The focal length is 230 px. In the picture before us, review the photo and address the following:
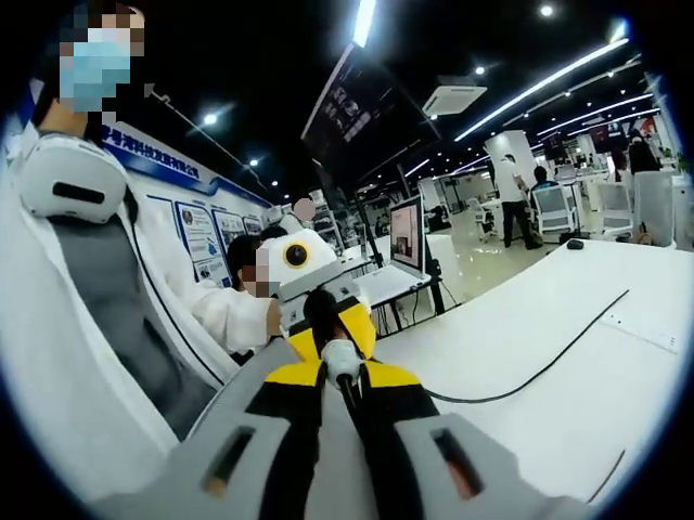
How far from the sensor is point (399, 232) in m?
0.82

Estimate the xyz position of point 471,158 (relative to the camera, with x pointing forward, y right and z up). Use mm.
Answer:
(4785, 3209, 2618)

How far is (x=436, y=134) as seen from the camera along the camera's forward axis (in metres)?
0.45

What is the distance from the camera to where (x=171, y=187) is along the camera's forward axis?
5.723 feet

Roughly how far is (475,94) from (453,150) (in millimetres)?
2664

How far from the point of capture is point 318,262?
0.794 ft

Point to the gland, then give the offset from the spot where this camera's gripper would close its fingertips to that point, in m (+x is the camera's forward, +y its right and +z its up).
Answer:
[338, 355], offset (-0.006, -0.008, 0.009)

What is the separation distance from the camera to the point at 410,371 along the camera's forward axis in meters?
0.48

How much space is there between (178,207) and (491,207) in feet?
15.30

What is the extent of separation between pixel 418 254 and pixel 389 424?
25.51 inches

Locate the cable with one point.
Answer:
(349, 400)

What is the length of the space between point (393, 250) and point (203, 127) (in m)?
2.73

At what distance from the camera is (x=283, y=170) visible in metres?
4.40

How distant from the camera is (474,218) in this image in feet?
13.70

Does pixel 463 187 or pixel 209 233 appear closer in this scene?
pixel 209 233

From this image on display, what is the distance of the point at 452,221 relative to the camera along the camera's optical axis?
5.07 metres

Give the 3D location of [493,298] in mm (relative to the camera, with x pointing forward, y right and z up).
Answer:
(635, 491, -125)
